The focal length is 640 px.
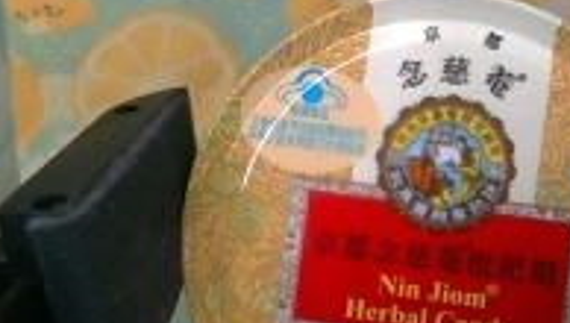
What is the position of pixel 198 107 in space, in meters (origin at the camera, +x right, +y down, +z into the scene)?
(-0.025, -0.016, 0.198)

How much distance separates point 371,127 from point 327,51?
0.011 metres

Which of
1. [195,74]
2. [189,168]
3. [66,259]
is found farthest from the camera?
[195,74]

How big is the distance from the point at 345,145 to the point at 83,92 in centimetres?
14.2

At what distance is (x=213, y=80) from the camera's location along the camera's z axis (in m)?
0.202

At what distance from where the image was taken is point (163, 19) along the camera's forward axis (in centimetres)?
21.2

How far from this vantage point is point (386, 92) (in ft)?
0.254

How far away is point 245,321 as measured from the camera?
8.0 cm

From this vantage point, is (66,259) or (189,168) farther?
(189,168)

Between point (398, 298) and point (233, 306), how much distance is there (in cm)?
2.0

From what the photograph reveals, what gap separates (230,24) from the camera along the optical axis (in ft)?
0.688

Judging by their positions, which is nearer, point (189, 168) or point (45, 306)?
point (45, 306)

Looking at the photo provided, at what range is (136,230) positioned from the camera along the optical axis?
0.276 ft

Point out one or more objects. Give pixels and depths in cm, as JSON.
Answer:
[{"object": "round candy tin", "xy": [439, 239], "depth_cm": 7.5}]

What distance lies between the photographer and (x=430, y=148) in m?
0.076

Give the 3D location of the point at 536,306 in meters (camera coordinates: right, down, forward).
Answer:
(0.030, 0.017, 0.072)

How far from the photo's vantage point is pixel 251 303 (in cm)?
8.0
